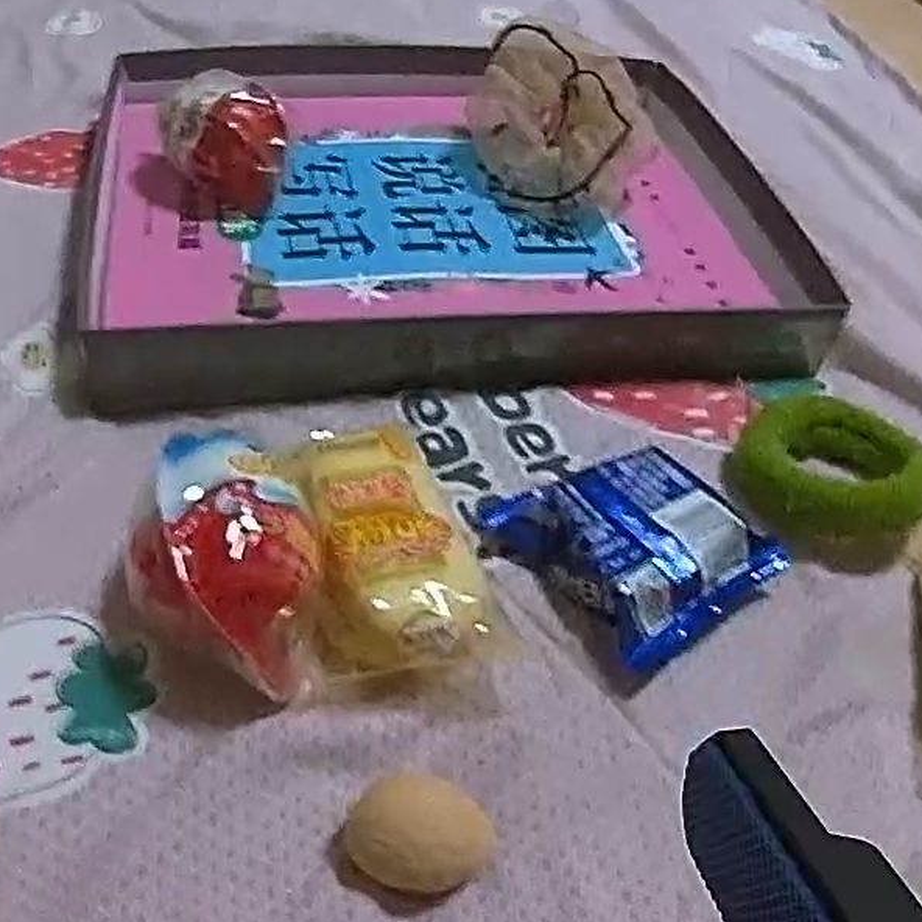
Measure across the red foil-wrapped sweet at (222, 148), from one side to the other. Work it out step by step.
Physical size ≈ 5.1 cm
Edges: (189, 180), (275, 99)
Size in the image = √((275 - 189)² + (180 - 99)²) = 118 px
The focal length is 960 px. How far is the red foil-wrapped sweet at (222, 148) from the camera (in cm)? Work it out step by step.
Depth = focal length × physical size / size in the image = 960 × 5.1 / 118 = 41.5 cm
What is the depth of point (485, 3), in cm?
58.1
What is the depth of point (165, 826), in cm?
22.4
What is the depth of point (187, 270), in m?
0.386
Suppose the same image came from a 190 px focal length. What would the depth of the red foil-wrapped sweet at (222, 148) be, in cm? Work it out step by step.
Depth = focal length × physical size / size in the image = 190 × 5.1 / 118 = 8.2 cm
